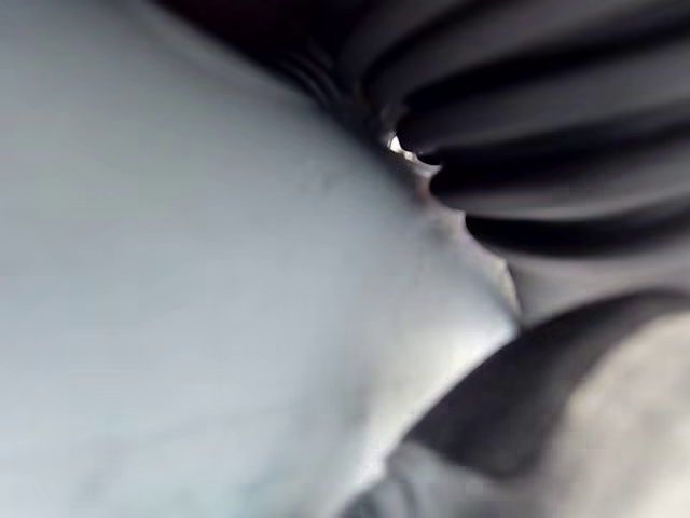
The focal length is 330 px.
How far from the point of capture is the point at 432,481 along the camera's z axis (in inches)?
3.38

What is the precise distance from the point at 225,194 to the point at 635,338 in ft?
0.406

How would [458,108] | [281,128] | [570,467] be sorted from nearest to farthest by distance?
1. [458,108]
2. [281,128]
3. [570,467]

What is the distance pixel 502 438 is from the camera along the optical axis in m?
0.113

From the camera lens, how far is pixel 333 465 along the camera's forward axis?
0.081m

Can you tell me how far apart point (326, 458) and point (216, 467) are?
0.027m

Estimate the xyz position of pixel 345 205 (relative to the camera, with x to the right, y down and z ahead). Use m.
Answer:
(-0.002, -0.017, 0.086)

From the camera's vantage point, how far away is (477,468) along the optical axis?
0.115 metres

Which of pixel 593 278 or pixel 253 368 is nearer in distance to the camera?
pixel 253 368

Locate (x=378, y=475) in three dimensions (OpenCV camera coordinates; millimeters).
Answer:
(7, 56, 89)

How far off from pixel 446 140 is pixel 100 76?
68 millimetres

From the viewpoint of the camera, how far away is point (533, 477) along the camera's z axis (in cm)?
10.7

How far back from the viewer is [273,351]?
0.238 ft

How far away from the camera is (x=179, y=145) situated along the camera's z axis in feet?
0.217

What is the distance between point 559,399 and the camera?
0.335 ft

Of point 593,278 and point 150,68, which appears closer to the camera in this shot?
point 150,68

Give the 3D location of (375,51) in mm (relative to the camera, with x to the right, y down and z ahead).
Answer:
(5, -47, 71)

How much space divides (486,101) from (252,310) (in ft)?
0.197

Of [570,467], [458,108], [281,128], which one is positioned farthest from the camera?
[570,467]

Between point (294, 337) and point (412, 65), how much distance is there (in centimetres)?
6.3

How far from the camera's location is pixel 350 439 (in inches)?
3.29

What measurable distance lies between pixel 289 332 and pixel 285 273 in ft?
0.045
